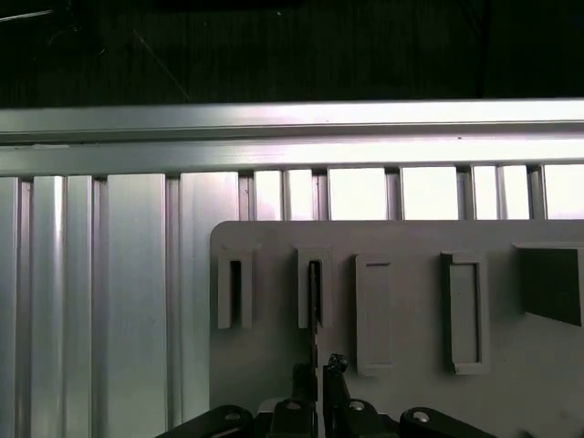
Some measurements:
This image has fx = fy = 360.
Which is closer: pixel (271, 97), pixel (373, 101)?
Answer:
pixel (373, 101)
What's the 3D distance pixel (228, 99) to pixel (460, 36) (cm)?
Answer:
67
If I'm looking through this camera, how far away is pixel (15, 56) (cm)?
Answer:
99
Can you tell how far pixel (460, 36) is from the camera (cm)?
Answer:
100
